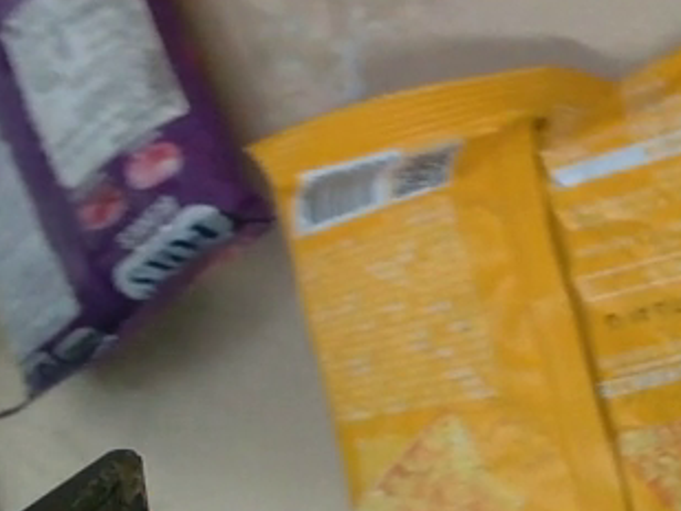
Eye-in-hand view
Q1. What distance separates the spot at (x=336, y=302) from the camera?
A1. 20.6 centimeters

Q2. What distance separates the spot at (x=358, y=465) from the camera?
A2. 20.5 centimeters

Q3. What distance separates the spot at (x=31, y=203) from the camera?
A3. 27.8 centimeters

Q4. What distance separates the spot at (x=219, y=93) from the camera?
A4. 26.9 centimeters

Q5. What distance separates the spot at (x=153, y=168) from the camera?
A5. 24.8 centimeters

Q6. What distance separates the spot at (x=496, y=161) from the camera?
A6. 17.6 centimeters

